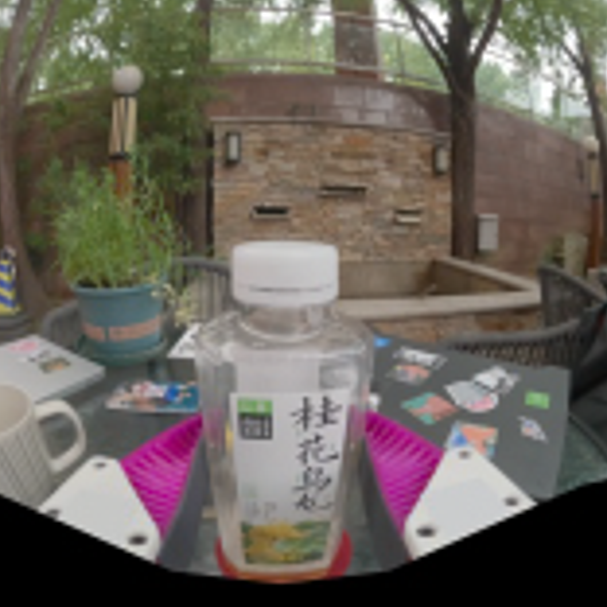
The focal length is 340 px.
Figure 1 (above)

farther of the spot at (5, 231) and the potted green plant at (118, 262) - the spot at (5, 231)
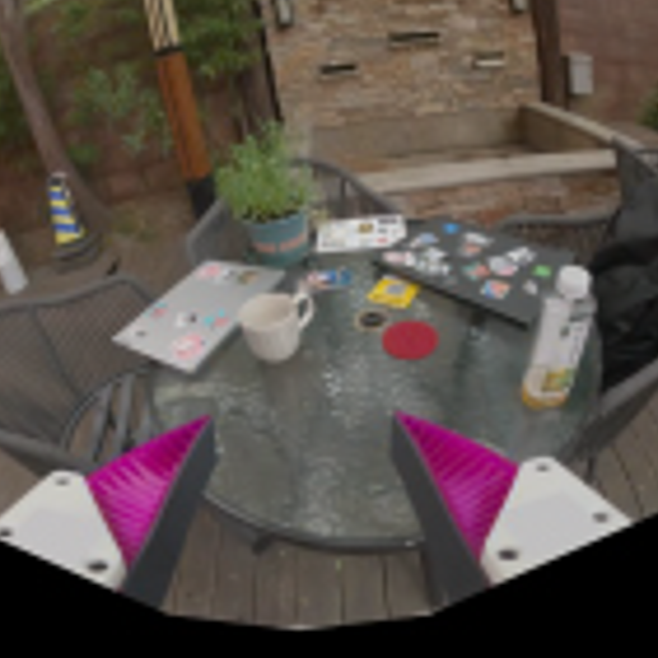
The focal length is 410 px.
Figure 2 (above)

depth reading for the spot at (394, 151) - 3.47 m
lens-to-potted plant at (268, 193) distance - 0.78 m
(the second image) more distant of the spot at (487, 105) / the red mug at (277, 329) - the spot at (487, 105)
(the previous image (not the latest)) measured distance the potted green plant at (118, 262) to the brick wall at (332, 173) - 3.09 m
